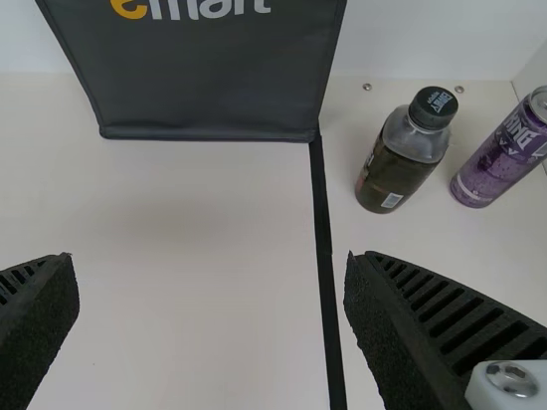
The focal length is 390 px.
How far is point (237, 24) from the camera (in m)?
0.39
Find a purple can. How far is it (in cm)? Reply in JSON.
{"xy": [509, 149], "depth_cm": 40.7}
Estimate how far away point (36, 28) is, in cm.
53.2
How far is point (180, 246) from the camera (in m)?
0.47
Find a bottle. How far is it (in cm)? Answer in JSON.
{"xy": [403, 153], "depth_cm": 39.0}
